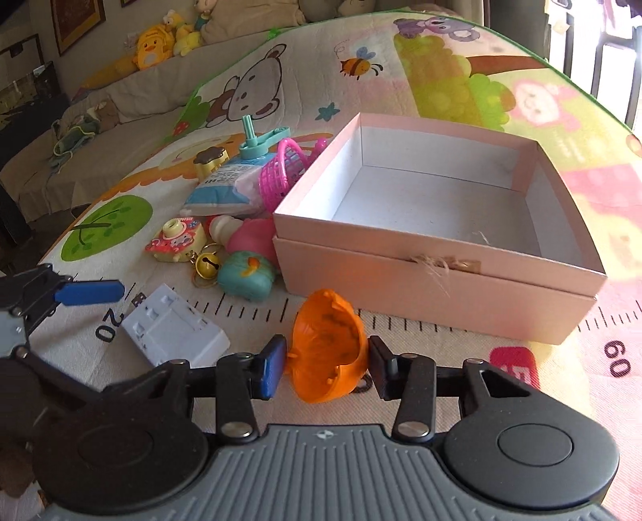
Input: How far does the pink box @ (x=441, y=281) lie from the point of view of this shot? (Unit: meters) No need to be exact.
Output: 0.16
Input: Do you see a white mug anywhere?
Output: No.
Input: Locate the orange half-shell and estimate the distance from the camera (meters).
Output: (x=327, y=349), 0.12 m
